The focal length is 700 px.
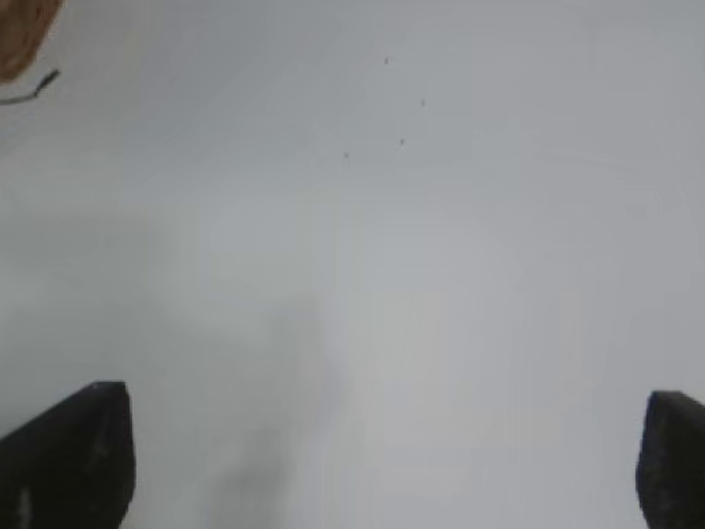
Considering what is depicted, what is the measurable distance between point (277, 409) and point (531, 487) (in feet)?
0.430

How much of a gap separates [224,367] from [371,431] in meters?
0.085

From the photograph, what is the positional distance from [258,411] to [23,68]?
297 millimetres

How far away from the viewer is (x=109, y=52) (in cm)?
50.1

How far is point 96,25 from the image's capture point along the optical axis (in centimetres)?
51.7

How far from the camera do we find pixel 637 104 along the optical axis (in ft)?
1.582

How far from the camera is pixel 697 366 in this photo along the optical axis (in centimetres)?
37.4

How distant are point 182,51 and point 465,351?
0.297 metres

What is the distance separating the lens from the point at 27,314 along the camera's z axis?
0.390m

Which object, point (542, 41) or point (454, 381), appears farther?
point (542, 41)

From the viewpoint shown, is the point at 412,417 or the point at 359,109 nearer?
the point at 412,417

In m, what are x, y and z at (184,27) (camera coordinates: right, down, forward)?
(-0.121, -0.172, 0.516)

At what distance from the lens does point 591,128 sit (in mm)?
468

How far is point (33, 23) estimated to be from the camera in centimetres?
48.1

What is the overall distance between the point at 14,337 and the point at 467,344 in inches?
9.46

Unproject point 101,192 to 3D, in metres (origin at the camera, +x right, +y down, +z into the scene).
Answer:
(-0.152, -0.044, 0.435)

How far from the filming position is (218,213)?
1.403 feet

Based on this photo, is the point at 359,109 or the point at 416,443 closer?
the point at 416,443

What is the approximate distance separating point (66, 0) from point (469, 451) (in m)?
0.435

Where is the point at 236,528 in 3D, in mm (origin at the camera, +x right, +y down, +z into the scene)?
(-53, 121, 328)

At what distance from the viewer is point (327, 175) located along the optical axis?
0.444 m
